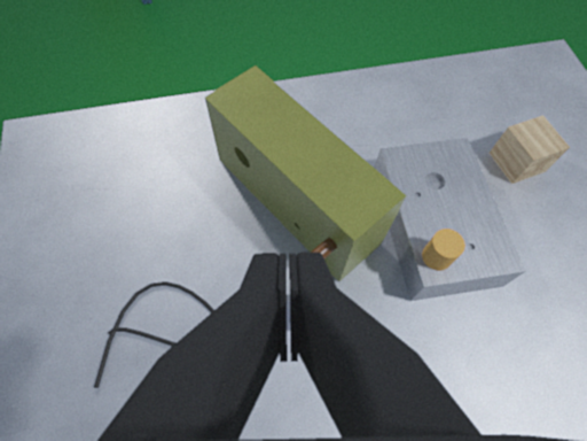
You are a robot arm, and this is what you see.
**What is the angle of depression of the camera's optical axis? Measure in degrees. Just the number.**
63

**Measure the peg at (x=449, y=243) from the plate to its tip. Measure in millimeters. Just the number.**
30

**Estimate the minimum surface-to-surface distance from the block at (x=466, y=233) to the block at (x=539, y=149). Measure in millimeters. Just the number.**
45

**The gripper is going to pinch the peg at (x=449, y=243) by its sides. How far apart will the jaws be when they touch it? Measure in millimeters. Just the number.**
26

